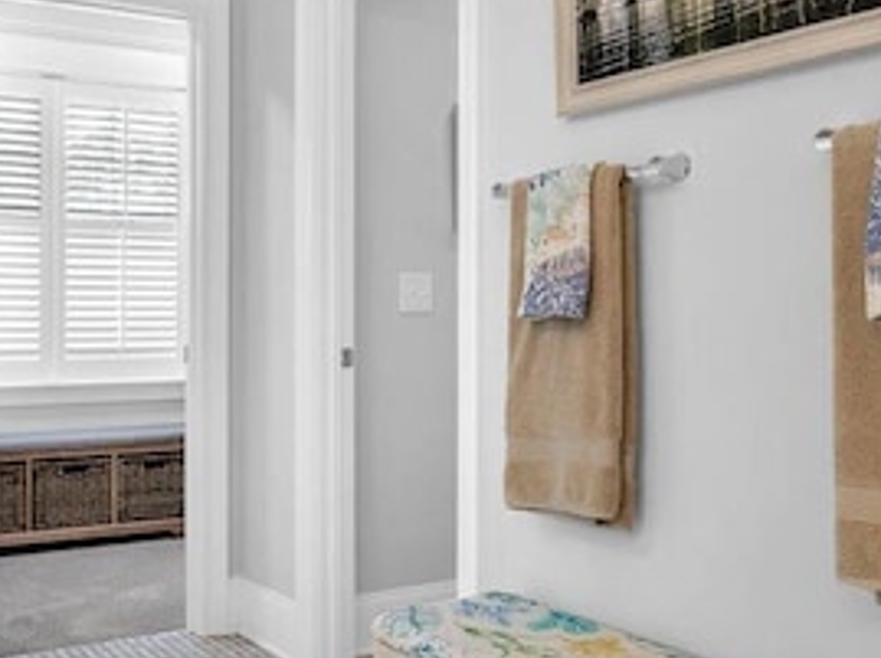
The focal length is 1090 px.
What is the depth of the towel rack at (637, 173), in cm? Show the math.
Endpoints: (493, 199), (692, 165)
Actual span ≈ 38.0 cm
Span in the image = √((692 − 493)² + (199 − 165)²) = 202 px
Depth = focal length × actual span / span in the image = 1090 × 38.0 / 202 = 205.0 cm
